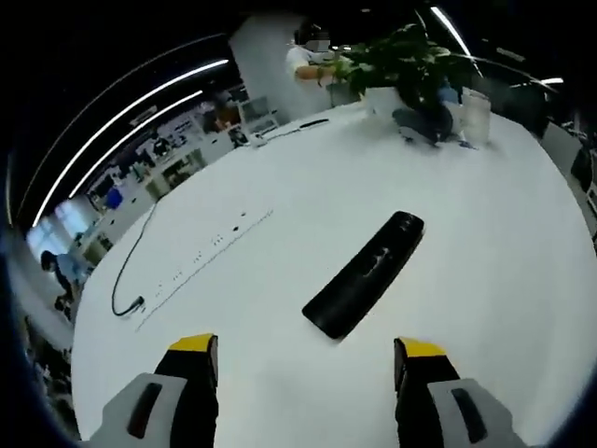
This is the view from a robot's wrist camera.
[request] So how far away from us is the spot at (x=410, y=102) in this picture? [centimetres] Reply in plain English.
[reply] The spot at (x=410, y=102) has a depth from the camera of 34.8 cm.
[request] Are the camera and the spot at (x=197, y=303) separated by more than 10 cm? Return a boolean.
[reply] true
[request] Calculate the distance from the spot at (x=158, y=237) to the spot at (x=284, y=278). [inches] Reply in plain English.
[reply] Straight-line distance, the spot at (x=158, y=237) to the spot at (x=284, y=278): 14.9 in.
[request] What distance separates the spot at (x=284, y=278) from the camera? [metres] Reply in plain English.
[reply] The distance from the camera to the spot at (x=284, y=278) is 0.200 m.
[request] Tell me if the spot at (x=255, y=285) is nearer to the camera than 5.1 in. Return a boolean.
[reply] false
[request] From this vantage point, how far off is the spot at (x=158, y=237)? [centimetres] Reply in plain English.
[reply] The spot at (x=158, y=237) has a depth from the camera of 37.0 cm.
